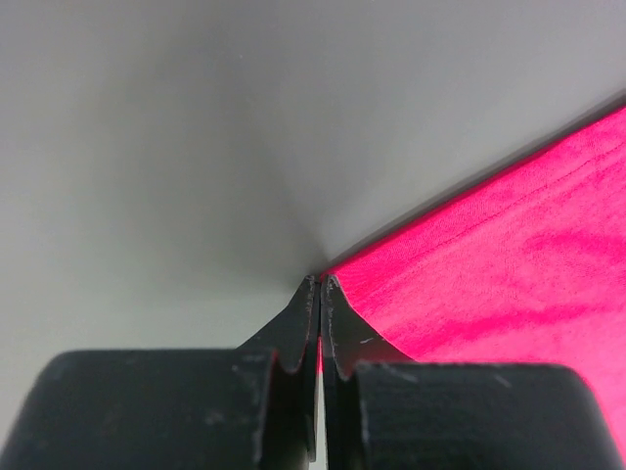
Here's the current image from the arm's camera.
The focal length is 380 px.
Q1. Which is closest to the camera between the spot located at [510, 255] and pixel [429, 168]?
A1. Pixel [429, 168]

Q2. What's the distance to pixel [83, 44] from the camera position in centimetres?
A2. 9.7 centimetres

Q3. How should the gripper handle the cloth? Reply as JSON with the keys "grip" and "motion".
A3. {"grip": "pinch the corner firmly between the fingertips", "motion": "lift slowly and smoothly so the fabric doesn't slip or bunch up"}

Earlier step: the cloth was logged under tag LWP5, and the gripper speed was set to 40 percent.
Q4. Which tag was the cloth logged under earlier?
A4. Tag LWP5

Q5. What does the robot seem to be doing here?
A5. Grasping a piece of cloth by its corner

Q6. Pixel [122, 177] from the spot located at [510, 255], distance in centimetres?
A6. 15.6 centimetres

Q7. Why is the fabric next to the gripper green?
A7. It isn't green; the fabric is a bright pinkish red.

